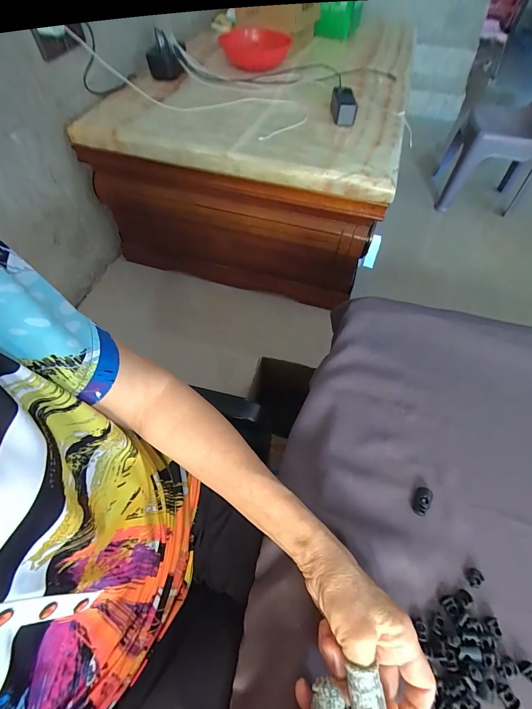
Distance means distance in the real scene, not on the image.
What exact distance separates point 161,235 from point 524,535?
120.1 centimetres

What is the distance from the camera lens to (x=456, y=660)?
0.265 m

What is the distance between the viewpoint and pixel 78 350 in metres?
0.226

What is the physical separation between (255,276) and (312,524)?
3.448ft

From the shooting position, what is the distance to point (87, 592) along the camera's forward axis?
237 millimetres

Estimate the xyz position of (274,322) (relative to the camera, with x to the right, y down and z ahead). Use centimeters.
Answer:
(3.6, -13.8, 136.0)

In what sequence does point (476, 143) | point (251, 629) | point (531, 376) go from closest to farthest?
point (251, 629), point (531, 376), point (476, 143)

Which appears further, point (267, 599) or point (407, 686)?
point (267, 599)

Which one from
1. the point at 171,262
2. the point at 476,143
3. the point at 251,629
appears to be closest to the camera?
the point at 251,629

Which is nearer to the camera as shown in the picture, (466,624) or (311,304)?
(466,624)

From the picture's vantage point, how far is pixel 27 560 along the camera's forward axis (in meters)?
0.198

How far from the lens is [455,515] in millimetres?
333

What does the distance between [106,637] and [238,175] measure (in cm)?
94.1

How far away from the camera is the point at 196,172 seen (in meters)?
0.897

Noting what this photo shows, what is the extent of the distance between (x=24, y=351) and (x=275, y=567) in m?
0.296

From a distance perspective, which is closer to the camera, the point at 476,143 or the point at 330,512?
the point at 330,512

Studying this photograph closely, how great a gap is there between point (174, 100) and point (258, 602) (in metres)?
1.435

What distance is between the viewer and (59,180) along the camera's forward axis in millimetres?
996

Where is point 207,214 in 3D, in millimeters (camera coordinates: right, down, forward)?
(-187, -451, 1022)

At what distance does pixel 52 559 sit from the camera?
0.721 ft

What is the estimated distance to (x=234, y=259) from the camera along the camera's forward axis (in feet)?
3.847

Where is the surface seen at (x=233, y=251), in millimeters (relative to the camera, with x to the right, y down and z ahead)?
(-118, -369, 1141)

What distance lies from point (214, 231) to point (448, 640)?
3.584 feet
